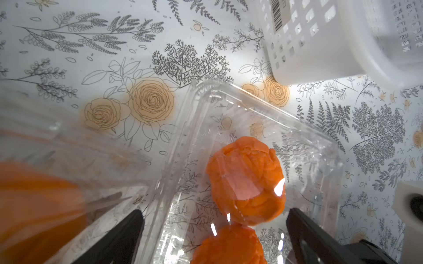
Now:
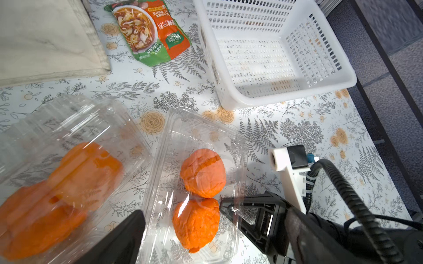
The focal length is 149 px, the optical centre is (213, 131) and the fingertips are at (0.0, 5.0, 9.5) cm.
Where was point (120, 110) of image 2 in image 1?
[84, 74]
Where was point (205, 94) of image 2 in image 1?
[246, 52]
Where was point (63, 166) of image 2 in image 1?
out of view
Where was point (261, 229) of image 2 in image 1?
out of view
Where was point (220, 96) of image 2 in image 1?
[275, 58]
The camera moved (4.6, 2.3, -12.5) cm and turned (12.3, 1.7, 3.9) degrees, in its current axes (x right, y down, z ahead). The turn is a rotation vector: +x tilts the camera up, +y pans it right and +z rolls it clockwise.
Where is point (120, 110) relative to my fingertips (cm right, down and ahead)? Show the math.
Match in image 1: (84, 74)
Lens distortion: small
With the camera's turn undone = (84, 74) rotated by (-12.3, -1.7, -3.9) degrees = (80, 116)
Shift in x = 80 - 120 = -40 px
Pixels from centre = 80 - 213 = -133 px
Depth = (focal length * move right - pixels from centre * move ahead) / shift = (149 * 4.6 - (-133) * (-12.5)) / (-40) = (685.4 - 1662.5) / (-40) = -977.1 / (-40) = 24.4 cm
Right of the camera ≈ -15.4 cm
Down from the camera ≈ -3.1 cm
From the fingertips = (right, down, depth) - fingertips = (-15.4, -3.1, 24.4) - (0.0, 5.0, 9.5) = (-15.4, -8.1, 14.9) cm
Between the fingers? no
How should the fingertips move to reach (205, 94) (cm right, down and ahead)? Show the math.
Match in image 1: (246, 52)
Lens distortion: small
With the camera's turn undone = (246, 52) rotated by (-12.3, -1.7, -3.9) degrees = (235, 88)
Shift in x = 235 - 205 = 30 px
Pixels from centre = 235 - 213 = 22 px
Depth = (focal length * move right - pixels from centre * move ahead) / shift = (149 * 4.6 - 22 * (-12.5)) / 30 = (685.4 - (-275)) / 30 = 960.4 / 30 = 32.0 cm
Right of the camera ≈ -1.7 cm
Down from the camera ≈ -7.4 cm
From the fingertips = (right, down, depth) - fingertips = (-1.7, -7.4, 32.0) - (0.0, 5.0, 9.5) = (-1.7, -12.4, 22.5) cm
Between the fingers? no
